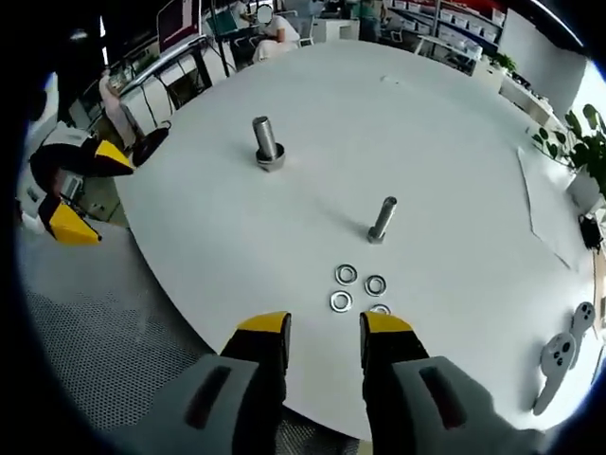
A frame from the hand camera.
[request] Tell me how far into the scene the surface at [413, 233] sits, measured from the camera. Report lengths in cm. Use a full sentence.
[reply] The z-distance from the camera to the surface at [413, 233] is 18.8 cm.
[request] Please tell me the depth of the surface at [252, 151] as seen from the camera. Report lengths in cm. Use a full sentence.
[reply] Seen from the camera, the surface at [252, 151] lies at a depth of 25.8 cm.
[request] Does the gap between the lens and the surface at [243, 260] exceed 10 cm?
[reply] Yes.
